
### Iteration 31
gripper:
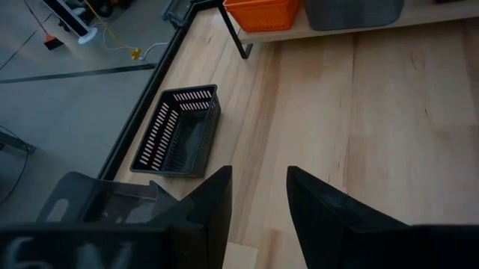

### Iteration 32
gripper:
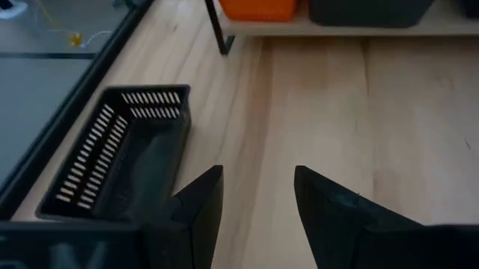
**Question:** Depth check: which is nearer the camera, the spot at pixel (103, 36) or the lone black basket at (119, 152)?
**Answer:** Pretty sure it's the lone black basket at (119, 152).

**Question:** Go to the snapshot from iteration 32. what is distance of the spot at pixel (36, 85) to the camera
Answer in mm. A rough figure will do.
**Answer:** 2007 mm or so.

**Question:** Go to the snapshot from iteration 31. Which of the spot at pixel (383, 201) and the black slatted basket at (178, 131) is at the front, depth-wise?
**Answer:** That would be the spot at pixel (383, 201).

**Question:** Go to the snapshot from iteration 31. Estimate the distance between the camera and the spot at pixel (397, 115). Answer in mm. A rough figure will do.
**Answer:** The camera is 315 mm from the spot at pixel (397, 115).

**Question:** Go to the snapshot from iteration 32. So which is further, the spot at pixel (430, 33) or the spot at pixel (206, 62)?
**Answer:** The spot at pixel (206, 62) is deeper.

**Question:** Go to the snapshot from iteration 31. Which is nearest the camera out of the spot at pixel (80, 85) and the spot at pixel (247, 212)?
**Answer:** The spot at pixel (247, 212) is nearer.

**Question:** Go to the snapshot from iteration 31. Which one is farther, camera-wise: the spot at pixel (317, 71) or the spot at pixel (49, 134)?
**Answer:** The spot at pixel (49, 134) is the farther one.

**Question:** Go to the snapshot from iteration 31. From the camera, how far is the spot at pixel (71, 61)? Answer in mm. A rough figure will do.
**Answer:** Estimated at 3163 mm.

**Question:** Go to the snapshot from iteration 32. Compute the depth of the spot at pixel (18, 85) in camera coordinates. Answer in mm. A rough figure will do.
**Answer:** Roughly 2034 mm.

